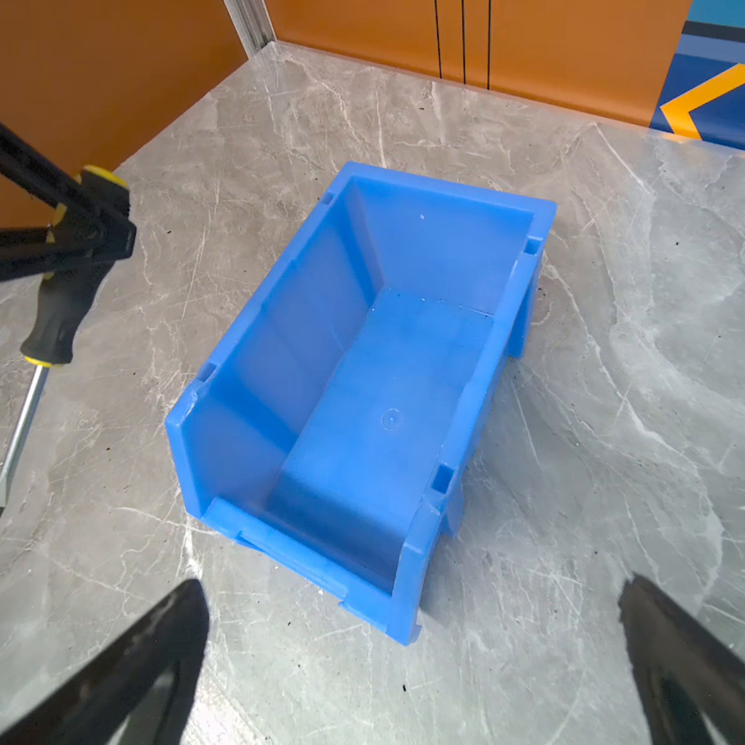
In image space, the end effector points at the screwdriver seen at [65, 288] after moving up.
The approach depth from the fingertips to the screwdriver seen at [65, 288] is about 11 cm.
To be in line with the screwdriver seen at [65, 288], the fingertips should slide 15 cm to the left.
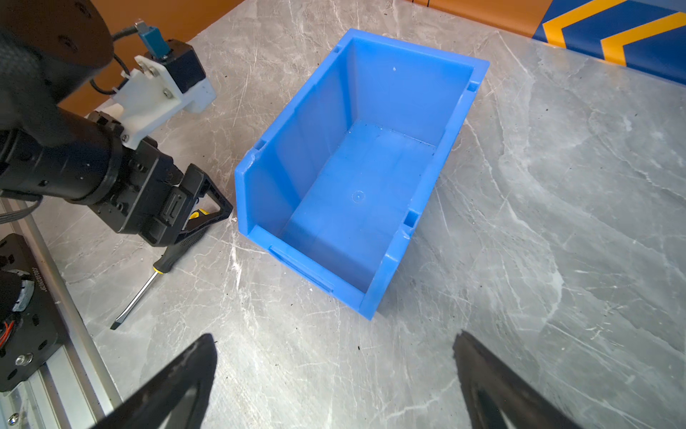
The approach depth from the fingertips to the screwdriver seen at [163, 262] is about 17 cm.
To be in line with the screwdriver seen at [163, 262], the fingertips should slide 20 cm to the left.
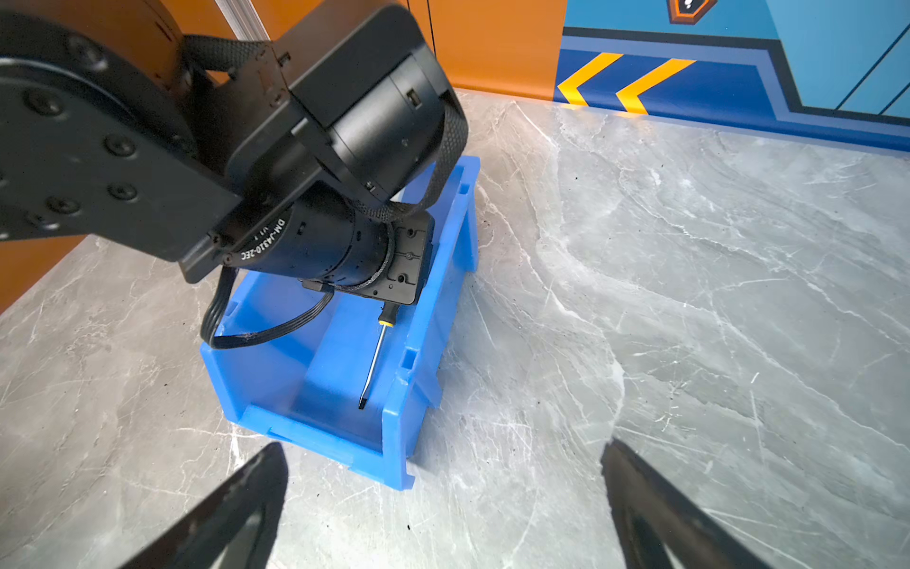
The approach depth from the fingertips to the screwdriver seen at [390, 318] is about 21 cm.
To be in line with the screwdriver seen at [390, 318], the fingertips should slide 5 cm to the left.
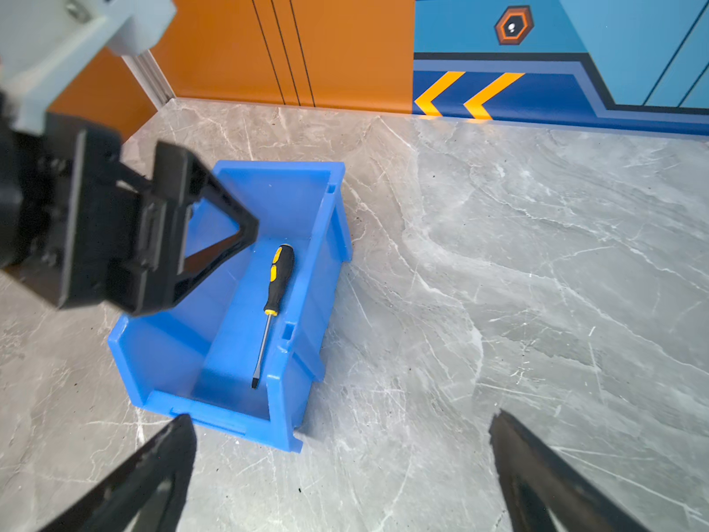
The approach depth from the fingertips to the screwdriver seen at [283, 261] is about 26 cm.
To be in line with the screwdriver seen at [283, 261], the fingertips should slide 7 cm to the left.
